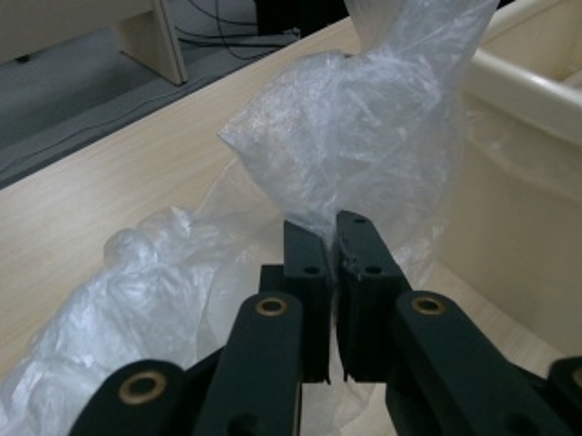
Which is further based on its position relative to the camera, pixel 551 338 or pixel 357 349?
pixel 551 338

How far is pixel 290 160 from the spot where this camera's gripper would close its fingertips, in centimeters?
2.7

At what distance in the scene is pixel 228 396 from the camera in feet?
0.169

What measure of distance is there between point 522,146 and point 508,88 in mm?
28

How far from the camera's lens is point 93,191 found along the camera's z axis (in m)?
0.354

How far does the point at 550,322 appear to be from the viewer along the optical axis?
0.227 meters

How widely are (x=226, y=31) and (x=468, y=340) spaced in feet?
7.213

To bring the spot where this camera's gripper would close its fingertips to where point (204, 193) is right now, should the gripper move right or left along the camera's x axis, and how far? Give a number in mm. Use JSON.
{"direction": "left", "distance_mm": 85}

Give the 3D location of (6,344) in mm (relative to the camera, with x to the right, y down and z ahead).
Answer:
(-187, 83, 259)

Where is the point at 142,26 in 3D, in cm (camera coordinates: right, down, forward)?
(-63.2, -82.0, 168.2)

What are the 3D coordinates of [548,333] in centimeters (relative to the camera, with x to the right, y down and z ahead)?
(15.5, 6.9, 23.4)

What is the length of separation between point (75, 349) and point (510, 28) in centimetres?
28.1

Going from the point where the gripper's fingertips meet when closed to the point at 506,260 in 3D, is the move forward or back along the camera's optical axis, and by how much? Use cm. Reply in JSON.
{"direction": "forward", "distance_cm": 11.5}

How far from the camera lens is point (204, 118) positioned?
42.1 centimetres

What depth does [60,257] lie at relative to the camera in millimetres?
305

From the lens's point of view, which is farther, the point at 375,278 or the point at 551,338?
the point at 551,338

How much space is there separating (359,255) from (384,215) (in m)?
0.045

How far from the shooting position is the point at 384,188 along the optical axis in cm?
12.4

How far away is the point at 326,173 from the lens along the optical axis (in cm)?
11.5

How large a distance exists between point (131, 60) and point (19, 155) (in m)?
0.753

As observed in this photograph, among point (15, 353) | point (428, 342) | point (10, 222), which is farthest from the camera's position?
point (10, 222)

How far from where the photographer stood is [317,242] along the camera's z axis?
0.312ft

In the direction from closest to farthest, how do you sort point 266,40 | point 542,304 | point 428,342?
point 428,342 < point 542,304 < point 266,40

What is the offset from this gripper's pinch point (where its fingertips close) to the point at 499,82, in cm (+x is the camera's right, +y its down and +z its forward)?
(8.1, -6.7, 5.8)

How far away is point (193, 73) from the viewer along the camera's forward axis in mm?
1788

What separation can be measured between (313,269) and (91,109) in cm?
188.4
